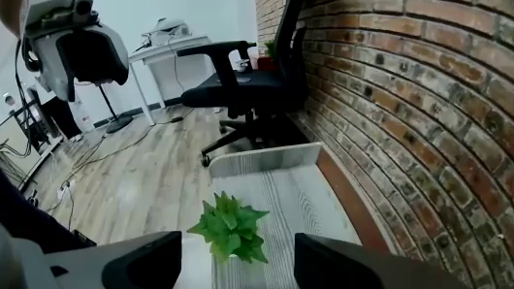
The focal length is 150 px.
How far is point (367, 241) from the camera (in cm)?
19.5
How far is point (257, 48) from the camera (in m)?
1.43
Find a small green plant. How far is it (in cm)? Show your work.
Location: (233, 227)
Edge pixels: (220, 263), (246, 205)
Size in the image = √((246 - 220)² + (263 - 205)²) = 64 px
Actual size ≈ 8.8 cm
Depth = focal length · actual size / size in the image = 150 · 8.8 / 64 = 20.6 cm
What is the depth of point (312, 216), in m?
0.27
